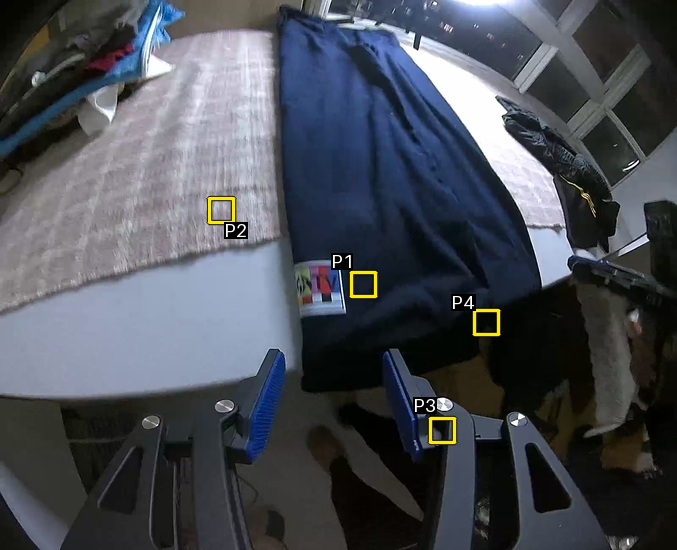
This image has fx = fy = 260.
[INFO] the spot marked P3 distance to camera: 67 mm
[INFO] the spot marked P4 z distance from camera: 179 mm
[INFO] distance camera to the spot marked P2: 160 mm
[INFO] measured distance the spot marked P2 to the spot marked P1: 108 mm
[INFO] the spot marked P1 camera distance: 163 mm
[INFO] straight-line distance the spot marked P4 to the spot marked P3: 142 mm
